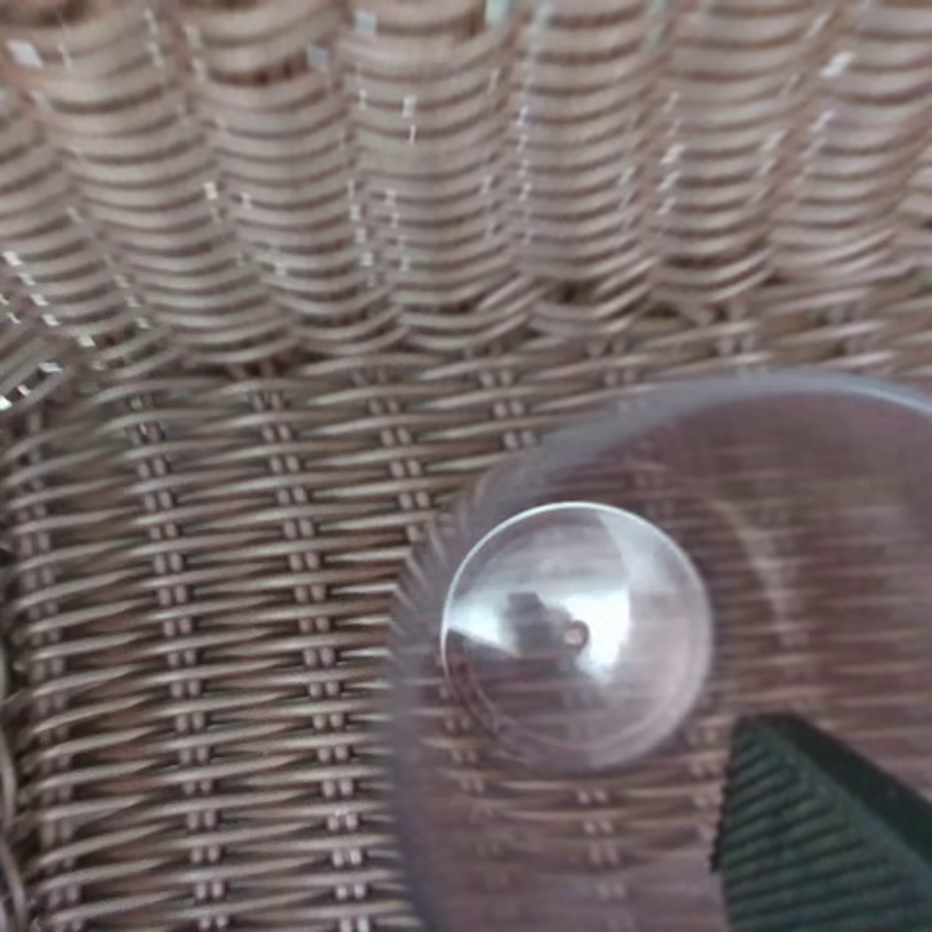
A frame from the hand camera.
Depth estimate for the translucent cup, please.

8 inches

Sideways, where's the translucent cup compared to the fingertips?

right 2 inches

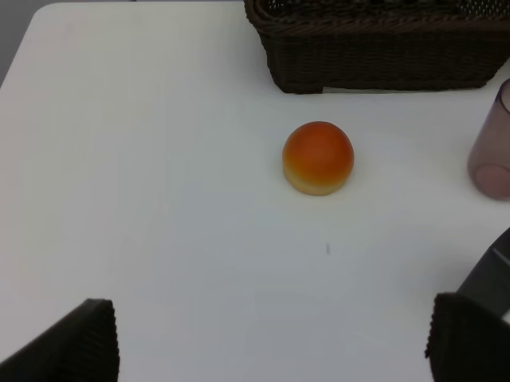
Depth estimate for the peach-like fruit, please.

17 inches

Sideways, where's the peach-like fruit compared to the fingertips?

right 2 inches

